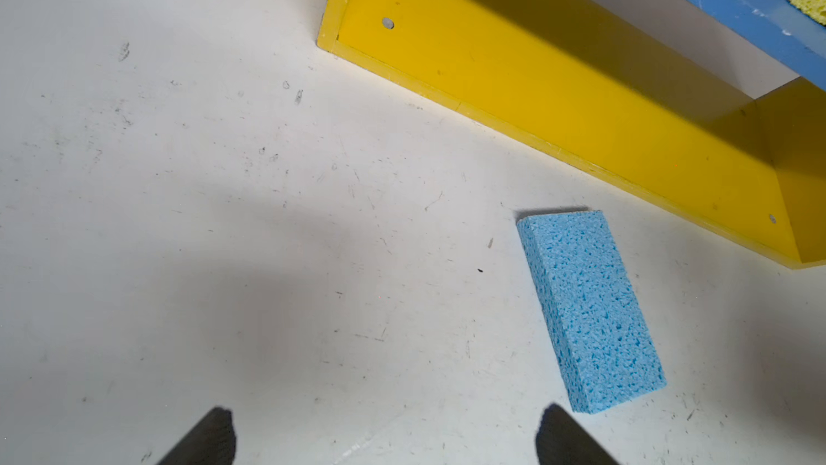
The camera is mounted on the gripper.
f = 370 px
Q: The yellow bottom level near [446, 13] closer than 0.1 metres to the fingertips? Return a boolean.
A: False
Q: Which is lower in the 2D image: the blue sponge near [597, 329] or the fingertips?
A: The fingertips
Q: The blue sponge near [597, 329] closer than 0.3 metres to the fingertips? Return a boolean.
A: True
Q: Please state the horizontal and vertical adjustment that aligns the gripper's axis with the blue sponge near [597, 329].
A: 0.143 metres right, 0.091 metres down
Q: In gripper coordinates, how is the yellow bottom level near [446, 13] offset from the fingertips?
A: 0.052 metres right, 0.084 metres up, 0.275 metres forward
